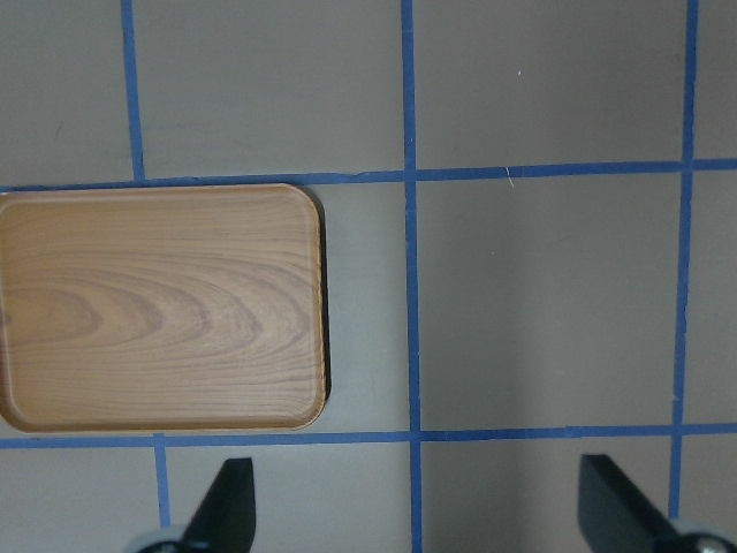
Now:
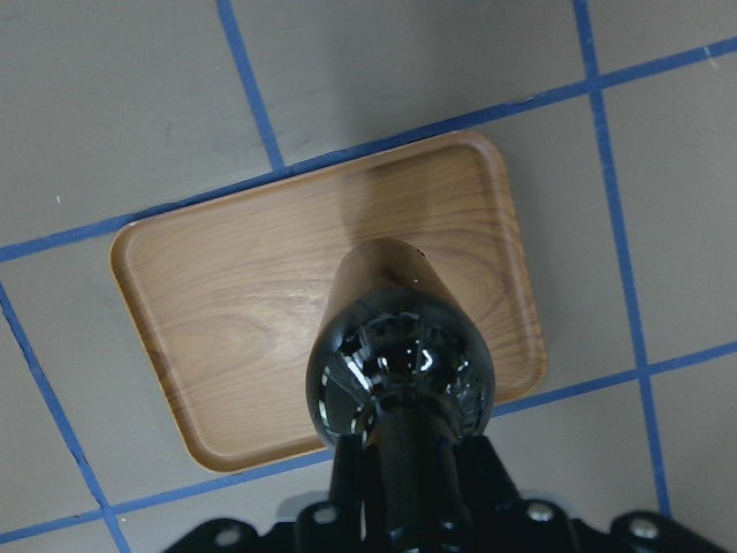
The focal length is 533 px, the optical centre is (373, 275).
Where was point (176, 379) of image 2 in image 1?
[6, 337]
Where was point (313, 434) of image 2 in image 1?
[109, 418]
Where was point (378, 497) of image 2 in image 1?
moved
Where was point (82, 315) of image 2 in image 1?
out of view
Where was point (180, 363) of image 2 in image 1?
[13, 323]
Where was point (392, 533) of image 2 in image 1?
moved
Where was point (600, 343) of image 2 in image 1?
[383, 402]
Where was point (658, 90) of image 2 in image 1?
[461, 193]
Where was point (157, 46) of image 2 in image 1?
[68, 62]
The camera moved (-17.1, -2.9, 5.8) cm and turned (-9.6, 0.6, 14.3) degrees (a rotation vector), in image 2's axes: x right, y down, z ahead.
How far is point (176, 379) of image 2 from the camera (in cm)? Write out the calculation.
Match in image 1: (6, 337)
Lens distortion: small
Without the rotation = (6, 337) rotated by (9.6, -0.6, -14.3) degrees = (20, 337)
Disparity in x = 20 - 176 = -156 px
Pixels from centre = 20 - 373 = -353 px
Depth = (focal length * move right - pixels from centre * move ahead) / disparity = (533 * (-17.1) - (-353) * 5.8) / (-156) = (-9114.3 - (-2047.4)) / (-156) = -7066.9 / (-156) = 45.3 cm
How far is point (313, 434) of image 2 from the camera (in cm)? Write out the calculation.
Match in image 1: (109, 418)
Lens distortion: small
Without the rotation = (109, 418) rotated by (9.6, -0.6, -14.3) degrees = (144, 385)
Disparity in x = 144 - 313 = -169 px
Pixels from centre = 144 - 373 = -229 px
Depth = (focal length * move right - pixels from centre * move ahead) / disparity = (533 * (-17.1) - (-229) * 5.8) / (-169) = (-9114.3 - (-1328.2)) / (-169) = -7786.1 / (-169) = 46.1 cm
